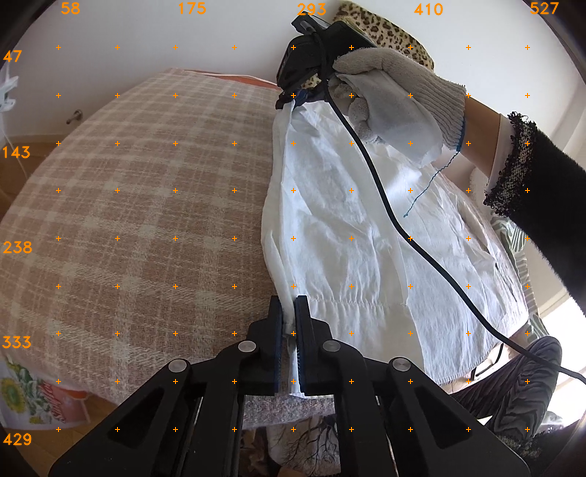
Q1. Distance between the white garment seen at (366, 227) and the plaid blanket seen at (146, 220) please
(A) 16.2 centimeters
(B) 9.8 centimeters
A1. (A) 16.2 centimeters

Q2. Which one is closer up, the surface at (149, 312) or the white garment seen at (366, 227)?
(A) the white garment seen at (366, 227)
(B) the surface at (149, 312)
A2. (B) the surface at (149, 312)

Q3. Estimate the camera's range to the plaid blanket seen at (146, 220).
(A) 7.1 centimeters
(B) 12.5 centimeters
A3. (B) 12.5 centimeters

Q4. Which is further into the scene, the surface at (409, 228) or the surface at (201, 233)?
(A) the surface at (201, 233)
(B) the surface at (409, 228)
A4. (B) the surface at (409, 228)

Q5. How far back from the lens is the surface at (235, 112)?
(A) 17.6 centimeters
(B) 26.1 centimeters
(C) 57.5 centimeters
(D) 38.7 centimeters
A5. (B) 26.1 centimeters

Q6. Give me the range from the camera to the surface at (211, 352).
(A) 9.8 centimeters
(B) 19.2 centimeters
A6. (A) 9.8 centimeters

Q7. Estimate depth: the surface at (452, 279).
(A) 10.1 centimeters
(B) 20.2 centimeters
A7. (B) 20.2 centimeters

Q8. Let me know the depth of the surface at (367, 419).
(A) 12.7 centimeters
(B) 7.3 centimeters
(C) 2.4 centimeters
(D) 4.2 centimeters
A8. (D) 4.2 centimeters

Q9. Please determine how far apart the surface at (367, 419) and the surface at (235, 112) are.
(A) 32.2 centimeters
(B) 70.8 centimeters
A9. (A) 32.2 centimeters

